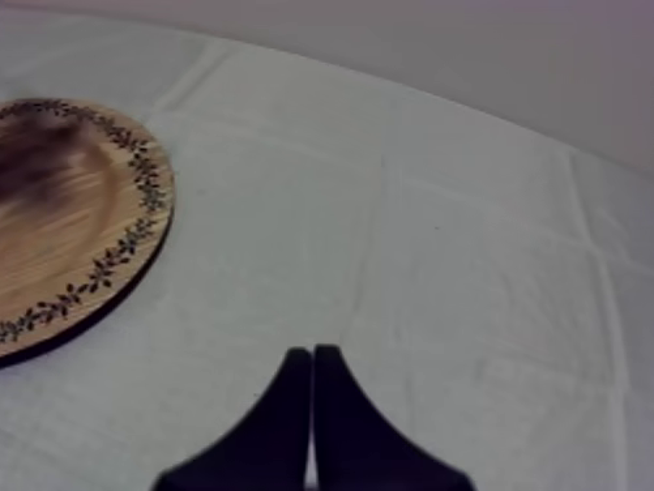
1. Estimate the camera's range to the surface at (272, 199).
roughly 0.412m
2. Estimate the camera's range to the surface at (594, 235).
roughly 0.478m
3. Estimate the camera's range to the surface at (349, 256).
roughly 0.382m
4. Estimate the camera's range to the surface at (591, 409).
roughly 0.320m
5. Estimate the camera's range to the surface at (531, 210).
roughly 0.482m
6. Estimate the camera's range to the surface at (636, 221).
roughly 0.516m
